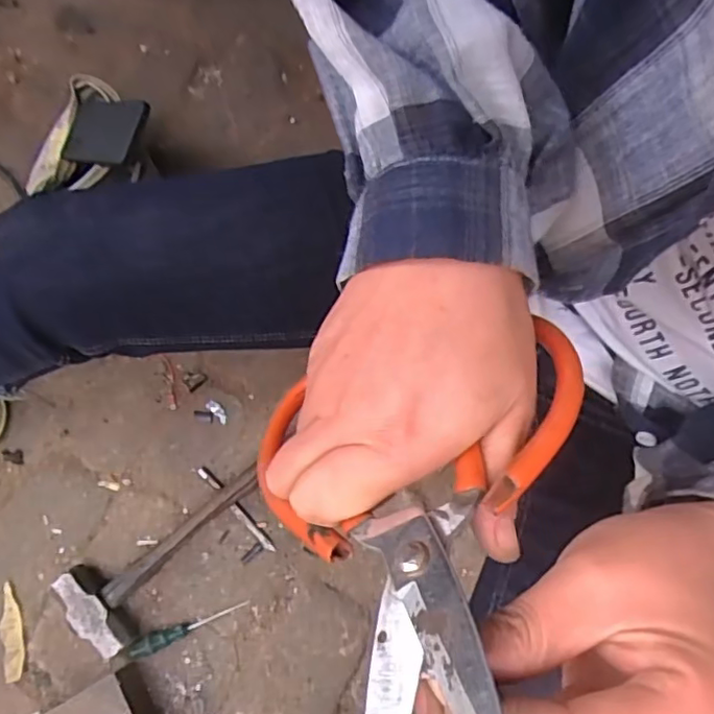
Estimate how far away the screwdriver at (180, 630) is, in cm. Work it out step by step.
Edge pixels: (132, 659), (245, 601)
Real size across the line of sight: about 14.1 cm
Apparent size = sqrt((245 - 132)^2 + (659 - 601)^2) = 127 px
Focal length: about 620 px
Distance = focal length * real size / apparent size = 620 * 14.1 / 127 = 68.8 cm
